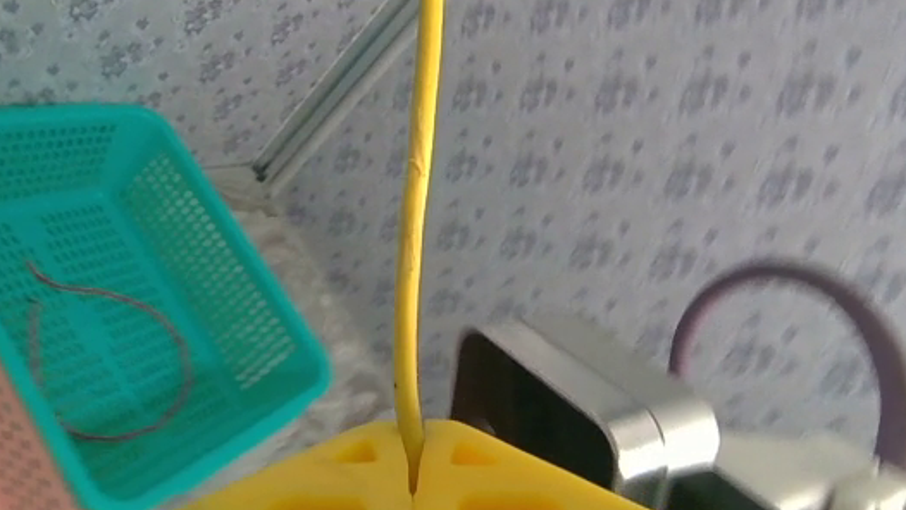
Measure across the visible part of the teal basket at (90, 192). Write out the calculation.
Real size ≈ 35.4 cm
Opposite edges: (15, 109), (224, 465)
Apparent size = √((224 - 15)² + (465 - 109)²) = 413 px
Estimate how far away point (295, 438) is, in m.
0.70
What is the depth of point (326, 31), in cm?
79.5
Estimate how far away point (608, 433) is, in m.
0.10
